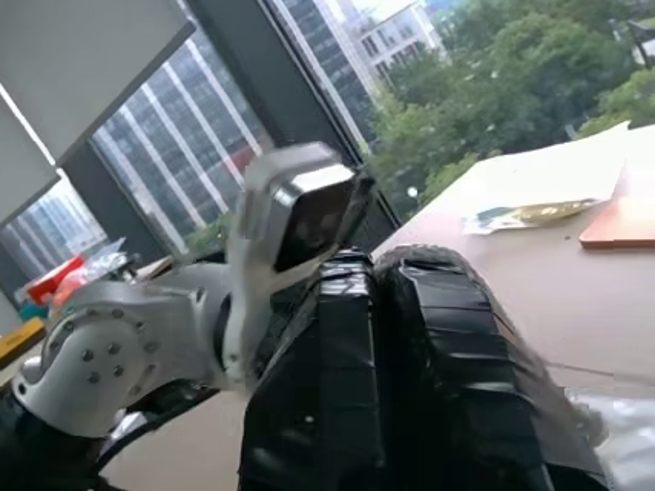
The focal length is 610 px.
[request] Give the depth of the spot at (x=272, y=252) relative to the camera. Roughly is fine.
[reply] 0.23 m.
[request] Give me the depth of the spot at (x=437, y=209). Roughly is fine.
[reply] 0.84 m.
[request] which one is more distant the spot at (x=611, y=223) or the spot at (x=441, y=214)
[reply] The spot at (x=441, y=214).
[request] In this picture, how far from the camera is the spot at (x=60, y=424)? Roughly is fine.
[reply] 0.27 m.
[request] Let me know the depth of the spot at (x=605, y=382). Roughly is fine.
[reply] 0.39 m.
